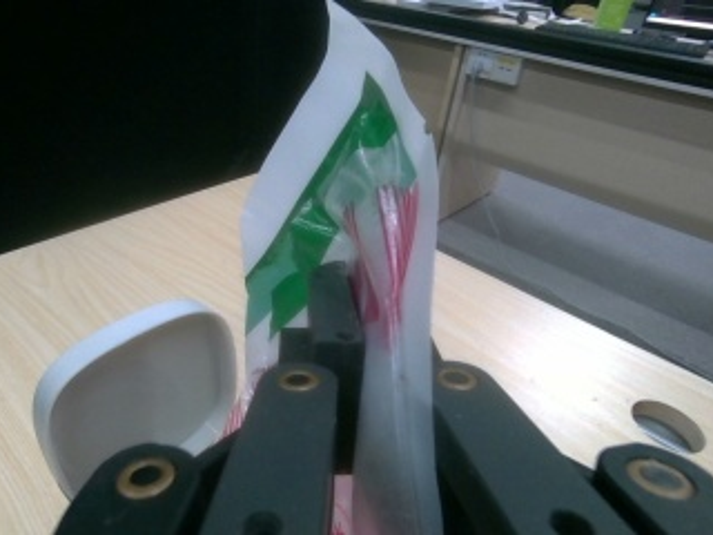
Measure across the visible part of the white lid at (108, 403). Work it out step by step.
True span ≈ 7.7 cm
Edge pixels: (37, 428), (232, 360)
Apparent span = √((232 − 37)² + (428 − 360)²) = 207 px
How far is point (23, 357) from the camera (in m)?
0.382
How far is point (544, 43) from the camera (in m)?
1.398
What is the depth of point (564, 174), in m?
1.665
